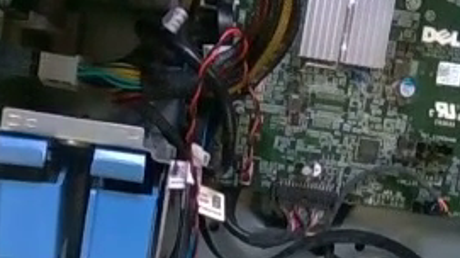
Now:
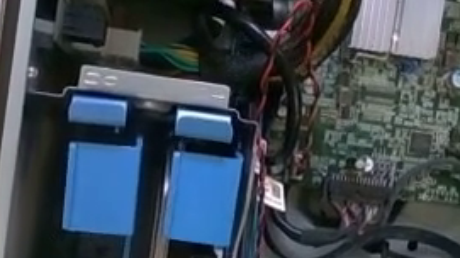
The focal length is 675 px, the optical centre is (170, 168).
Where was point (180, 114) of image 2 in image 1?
[97, 154]
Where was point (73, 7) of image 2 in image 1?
[2, 44]
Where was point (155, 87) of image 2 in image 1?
[74, 128]
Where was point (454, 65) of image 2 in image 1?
[403, 73]
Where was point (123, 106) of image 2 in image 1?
[43, 146]
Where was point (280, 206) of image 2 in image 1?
[219, 215]
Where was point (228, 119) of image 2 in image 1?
[141, 159]
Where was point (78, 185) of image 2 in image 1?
[1, 219]
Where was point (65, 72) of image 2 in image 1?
out of view
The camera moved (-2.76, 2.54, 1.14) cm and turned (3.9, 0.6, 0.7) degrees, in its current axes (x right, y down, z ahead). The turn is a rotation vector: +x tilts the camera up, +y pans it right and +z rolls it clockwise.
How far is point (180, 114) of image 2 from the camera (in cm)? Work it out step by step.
Match in image 1: (97, 154)
Lens distortion: small
With the camera's turn undone = (97, 154) rotated by (-3.9, -0.6, -0.7) degrees = (90, 201)
Shift in x = 90 − 180 = -90 px
Pixels from centre = 90 − 170 = -80 px
Depth = (focal length × move right − pixels from centre × move ahead) ÷ shift = (675 × (-2.76) − (-80) × 1.14) ÷ (-90) = (-1863 − (-91.2)) ÷ (-90) = -1771.8 ÷ (-90) = 19.7 cm
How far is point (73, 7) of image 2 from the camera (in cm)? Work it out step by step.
Match in image 1: (2, 44)
Lens distortion: small
With the camera's turn undone = (2, 44) rotated by (-3.9, -0.6, -0.7) degrees = (-5, 93)
Shift in y = 93 − 7 = 86 px
Pixels from centre = 93 − 168 = -75 px
Depth = (focal length × move down − pixels from centre × move ahead) ÷ shift = (675 × 2.54 − (-75) × 1.14) ÷ 86 = (1714.5 − (-85.5)) ÷ 86 = 1800 ÷ 86 = 20.9 cm
